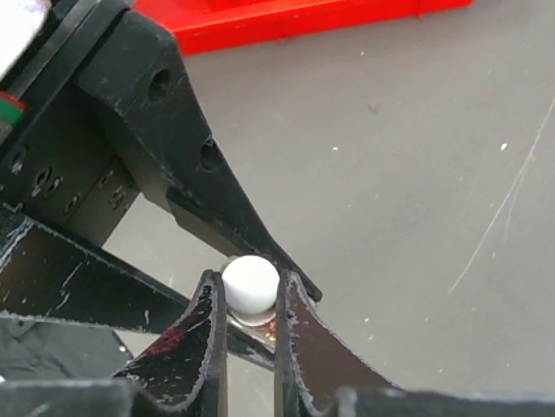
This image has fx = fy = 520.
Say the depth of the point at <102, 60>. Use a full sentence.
The point at <102, 60> is at a depth of 10.8 cm.
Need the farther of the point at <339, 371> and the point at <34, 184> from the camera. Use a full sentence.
Between the point at <339, 371> and the point at <34, 184>, the more distant from the lens is the point at <34, 184>.
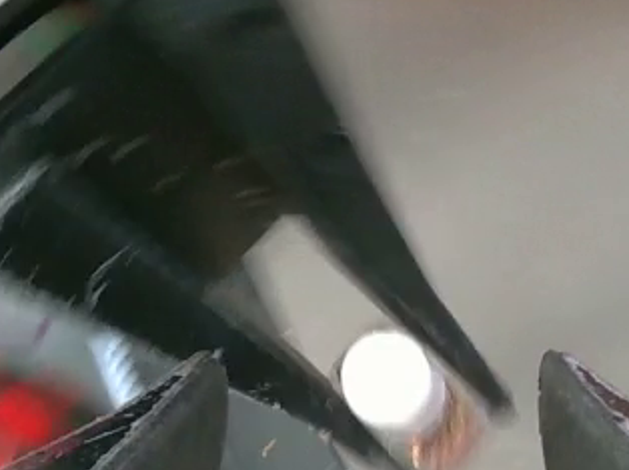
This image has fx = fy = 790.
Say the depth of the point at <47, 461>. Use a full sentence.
The point at <47, 461> is at a depth of 9.6 cm.
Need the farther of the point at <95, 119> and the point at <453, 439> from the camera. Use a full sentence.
Between the point at <95, 119> and the point at <453, 439>, the more distant from the lens is the point at <453, 439>.
